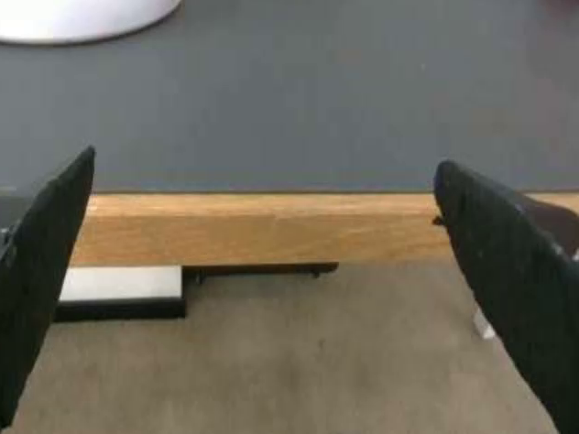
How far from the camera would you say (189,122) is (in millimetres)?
211

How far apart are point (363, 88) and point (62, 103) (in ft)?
0.54

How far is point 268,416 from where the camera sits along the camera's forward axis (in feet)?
3.24

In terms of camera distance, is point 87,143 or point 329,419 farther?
point 329,419

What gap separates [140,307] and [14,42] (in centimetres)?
90.5

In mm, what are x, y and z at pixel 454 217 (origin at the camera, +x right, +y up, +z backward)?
(42, 0, -121)

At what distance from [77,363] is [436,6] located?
3.071ft

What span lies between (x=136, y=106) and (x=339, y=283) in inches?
44.03

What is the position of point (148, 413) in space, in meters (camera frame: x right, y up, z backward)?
(-0.301, -0.316, -0.941)

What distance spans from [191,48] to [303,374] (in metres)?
0.88

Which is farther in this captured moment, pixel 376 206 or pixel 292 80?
pixel 292 80

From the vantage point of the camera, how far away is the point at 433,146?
22.8cm

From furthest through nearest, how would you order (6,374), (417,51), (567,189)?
1. (417,51)
2. (567,189)
3. (6,374)

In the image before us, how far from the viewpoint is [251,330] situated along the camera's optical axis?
1.13m

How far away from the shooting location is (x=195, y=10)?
1.039ft

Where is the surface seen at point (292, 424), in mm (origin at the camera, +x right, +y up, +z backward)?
(4, -333, -987)

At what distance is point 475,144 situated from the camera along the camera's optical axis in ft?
0.77

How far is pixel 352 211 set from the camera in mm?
188

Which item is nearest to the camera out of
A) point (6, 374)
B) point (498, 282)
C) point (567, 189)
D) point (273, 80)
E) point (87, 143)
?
point (6, 374)

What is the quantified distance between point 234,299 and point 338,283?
30.4cm

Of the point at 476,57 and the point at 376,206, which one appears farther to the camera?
the point at 476,57

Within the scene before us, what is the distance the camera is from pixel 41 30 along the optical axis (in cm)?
23.2

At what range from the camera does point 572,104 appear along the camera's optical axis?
11.17 inches
